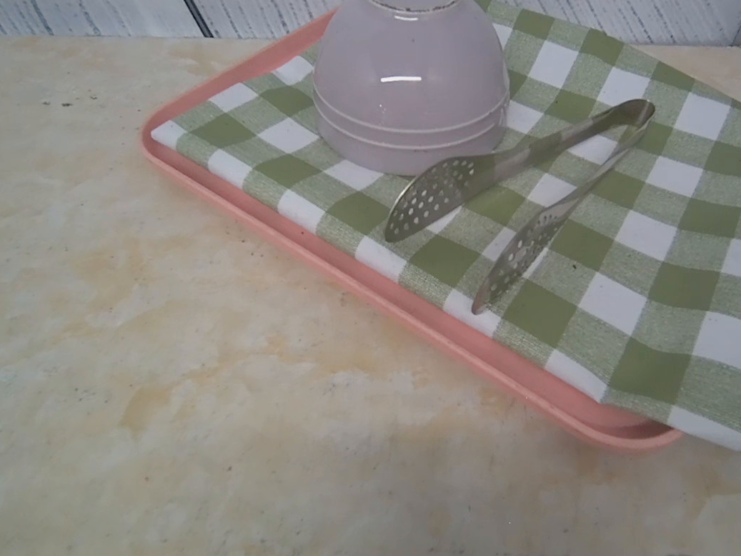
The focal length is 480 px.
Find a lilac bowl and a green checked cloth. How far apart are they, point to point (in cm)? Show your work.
Lilac bowl: at (412, 83), depth ~ 20.8 cm
Green checked cloth: at (664, 307), depth ~ 19.5 cm
Offset across the image ~ 13.6 cm
Depth offset = 20.8 - 19.5 = 1.3 cm
Distance = sqrt(offset across the image**2 + depth offset**2) = sqrt(13.6**2 + 1.3**2) = 13.7 cm
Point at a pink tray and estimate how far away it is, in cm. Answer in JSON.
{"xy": [607, 426], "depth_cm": 17.1}
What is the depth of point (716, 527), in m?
0.164
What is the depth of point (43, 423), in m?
0.176
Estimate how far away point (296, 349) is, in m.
0.197
